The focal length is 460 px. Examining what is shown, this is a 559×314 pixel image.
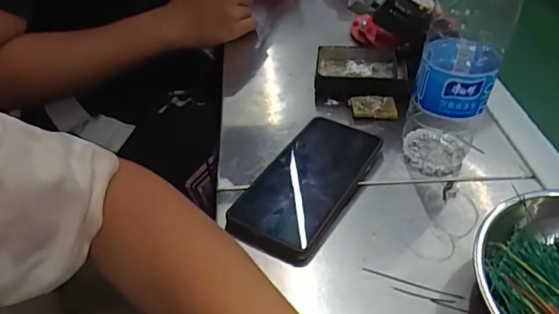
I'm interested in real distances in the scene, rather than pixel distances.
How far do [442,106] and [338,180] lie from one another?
0.11m

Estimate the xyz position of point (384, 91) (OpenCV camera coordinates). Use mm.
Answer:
(119, -74, 518)

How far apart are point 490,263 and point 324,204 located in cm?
13.3

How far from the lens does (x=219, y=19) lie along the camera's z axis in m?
0.67

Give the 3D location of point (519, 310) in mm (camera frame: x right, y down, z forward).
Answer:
(164, 105, 313)

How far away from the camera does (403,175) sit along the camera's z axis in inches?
17.17

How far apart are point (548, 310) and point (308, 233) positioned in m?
0.17

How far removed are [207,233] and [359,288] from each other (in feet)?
0.41

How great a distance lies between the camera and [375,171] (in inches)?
17.01

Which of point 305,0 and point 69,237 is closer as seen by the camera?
point 69,237

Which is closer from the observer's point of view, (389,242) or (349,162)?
(389,242)

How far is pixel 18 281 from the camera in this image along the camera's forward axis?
29.2 cm

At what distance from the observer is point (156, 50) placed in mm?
645

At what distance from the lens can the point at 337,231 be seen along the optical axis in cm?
37.8

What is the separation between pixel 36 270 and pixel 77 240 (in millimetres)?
31

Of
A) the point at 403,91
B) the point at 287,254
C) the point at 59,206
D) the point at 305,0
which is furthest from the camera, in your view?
the point at 305,0

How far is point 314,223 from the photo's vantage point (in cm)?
37.1

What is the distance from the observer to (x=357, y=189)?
41.8 centimetres

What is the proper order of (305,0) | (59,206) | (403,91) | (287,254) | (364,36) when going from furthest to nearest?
(305,0) → (364,36) → (403,91) → (287,254) → (59,206)

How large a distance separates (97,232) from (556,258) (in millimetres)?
336

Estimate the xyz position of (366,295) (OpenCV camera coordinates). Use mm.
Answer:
(63, 101, 333)

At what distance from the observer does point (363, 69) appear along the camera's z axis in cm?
55.7

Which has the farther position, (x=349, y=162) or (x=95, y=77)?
(x=95, y=77)
